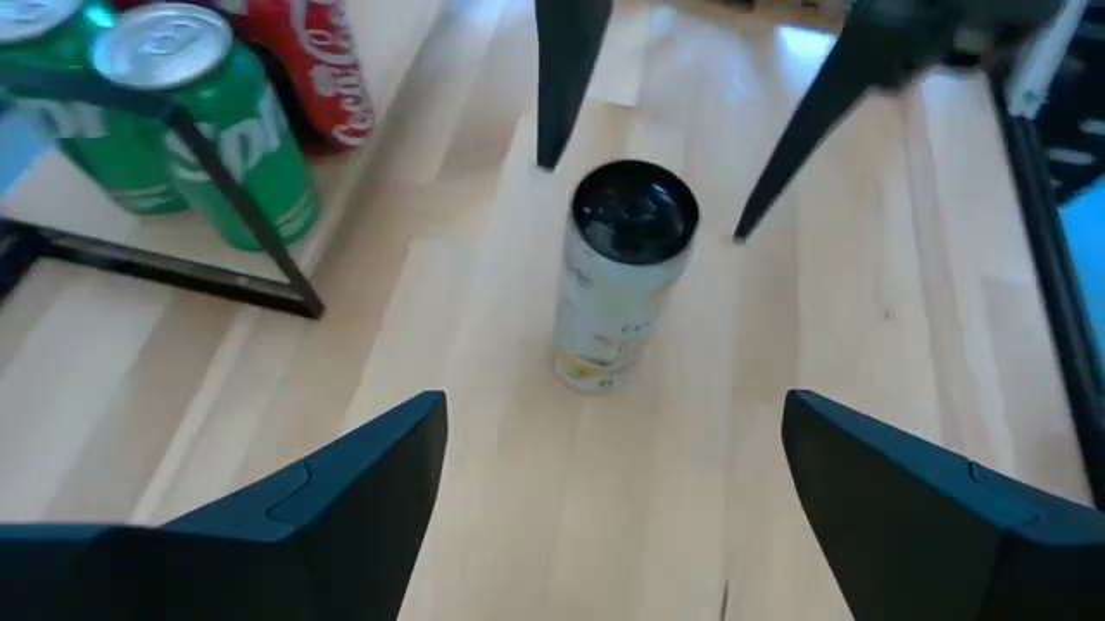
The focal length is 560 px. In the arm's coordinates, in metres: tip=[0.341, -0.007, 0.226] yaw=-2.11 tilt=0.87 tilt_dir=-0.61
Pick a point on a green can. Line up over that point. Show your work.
Green can: at (106, 138)
Going straight down, the gripper lands at: (543, 555)
Gap right in the image ≈ -0.231 m
Gap up in the image ≈ 0.180 m
Image right, in the arm's axes = (cos(yaw), sin(yaw)) = (cos(-2.11), sin(-2.11)) = (-0.513, -0.858)
Image up, in the arm's axes = (-sin(yaw), cos(yaw)) = (0.858, -0.513)
Move = gap right × image right + gap up × image up = -0.231 × (-0.513, -0.858) + 0.180 × (0.858, -0.513) = (0.273, 0.106) m
Goal = tip + move = (0.341, -0.007) + (0.273, 0.106) = (0.614, 0.099) m
Distance to move = √(0.273² + 0.106²) = 0.293 m
Lined up already (within 0.02 m)? 0.293 ≥ 0.02, so no
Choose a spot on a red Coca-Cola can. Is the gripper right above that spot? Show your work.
Red Coca-Cola can: at (297, 31)
Going straight down, the gripper lands at: (543, 555)
Gap right in the image ≈ -0.138 m
Gap up in the image ≈ 0.232 m
Image right, in the arm's axes = (cos(yaw), sin(yaw)) = (cos(-2.11), sin(-2.11)) = (-0.513, -0.858)
Image up, in the arm's axes = (-sin(yaw), cos(yaw)) = (0.858, -0.513)
Move = gap right × image right + gap up × image up = -0.138 × (-0.513, -0.858) + 0.232 × (0.858, -0.513) = (0.270, -0.001) m
Goal = tip + move = (0.341, -0.007) + (0.270, -0.001) = (0.611, -0.008) m
Distance to move = √(0.270² + (-0.001)²) = 0.270 m
Lined up (within 0.02 m)? 0.270 ≥ 0.02, so no
